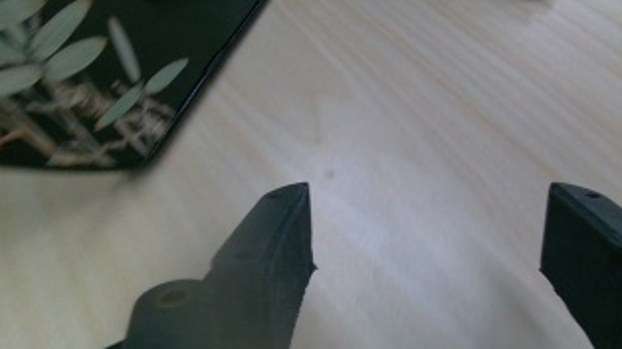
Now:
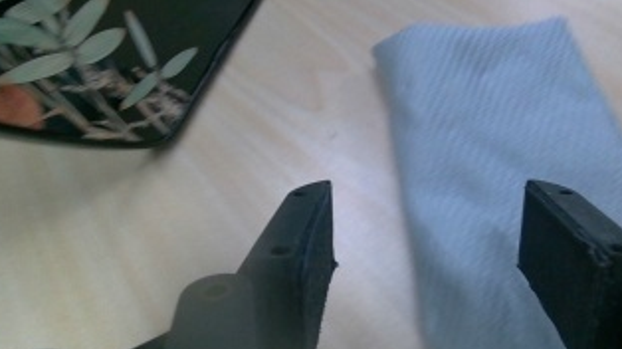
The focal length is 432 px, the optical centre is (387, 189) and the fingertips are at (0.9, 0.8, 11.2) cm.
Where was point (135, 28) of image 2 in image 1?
[119, 37]
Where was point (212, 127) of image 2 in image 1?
[197, 148]
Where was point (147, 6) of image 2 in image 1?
[134, 13]
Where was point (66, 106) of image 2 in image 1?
[30, 127]
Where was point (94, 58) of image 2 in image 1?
[66, 72]
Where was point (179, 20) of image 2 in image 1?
[170, 29]
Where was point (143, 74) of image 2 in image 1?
[124, 89]
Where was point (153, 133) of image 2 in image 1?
[130, 155]
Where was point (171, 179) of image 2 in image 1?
[146, 203]
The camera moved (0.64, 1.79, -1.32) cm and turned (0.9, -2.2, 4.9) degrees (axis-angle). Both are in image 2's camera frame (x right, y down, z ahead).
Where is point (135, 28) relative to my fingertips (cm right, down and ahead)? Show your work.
In image 1: (119, 37)
Lens distortion: small
Without the rotation = (119, 37) rotated by (-0.9, 2.2, -4.9) degrees = (131, 70)
Shift in y = 70 - 28 = 42 px
Pixels from centre = 70 - 189 = -119 px
Depth = (focal length * move down - pixels from centre * move ahead) / shift = (432 * 1.79 - (-119) * (-1.32)) / 42 = (773.28 - 157.08) / 42 = 616.2 / 42 = 14.7 cm
Right of the camera = (x - centre x) * depth / focal length = (135 - 387) * 14.7 / 432 = -8.6 cm
Down from the camera = (y - centre y) * depth / focal length = (28 - 189) * 14.7 / 432 = -5.5 cm
From the fingertips = (right, down, depth) - fingertips = (-8.6, -5.5, 14.7) - (0.9, 0.8, 11.2) = (-9.5, -6.3, 3.5) cm
Is that point where the fingertips would close? no
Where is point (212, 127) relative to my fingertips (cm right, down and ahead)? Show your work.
In image 1: (197, 148)
Lens distortion: small
Without the rotation = (197, 148) rotated by (-0.9, 2.2, -4.9) degrees = (214, 171)
Shift in y = 171 - 127 = 44 px
Pixels from centre = 171 - 189 = -18 px
Depth = (focal length * move down - pixels from centre * move ahead) / shift = (432 * 1.79 - (-18) * (-1.32)) / 44 = (773.28 - 23.76) / 44 = 749.52 / 44 = 17.0 cm
Right of the camera = (x - centre x) * depth / focal length = (212 - 387) * 17.0 / 432 = -6.9 cm
Down from the camera = (y - centre y) * depth / focal length = (127 - 189) * 17.0 / 432 = -2.4 cm
From the fingertips = (right, down, depth) - fingertips = (-6.9, -2.4, 17.0) - (0.9, 0.8, 11.2) = (-7.8, -3.2, 5.8) cm
Is that point where the fingertips would close? no
